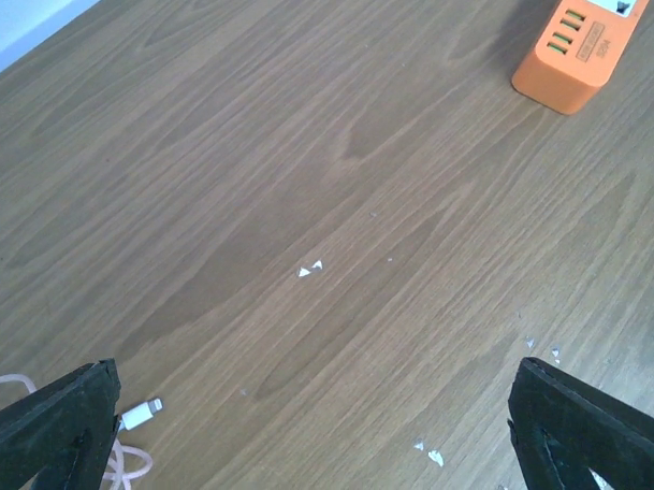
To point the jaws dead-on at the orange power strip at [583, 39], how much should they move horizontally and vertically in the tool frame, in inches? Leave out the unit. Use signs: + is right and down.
(+6.9, -2.8)
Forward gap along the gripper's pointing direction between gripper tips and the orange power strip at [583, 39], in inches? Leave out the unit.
8.8
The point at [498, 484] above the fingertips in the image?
no
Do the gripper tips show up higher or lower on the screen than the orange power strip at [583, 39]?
lower
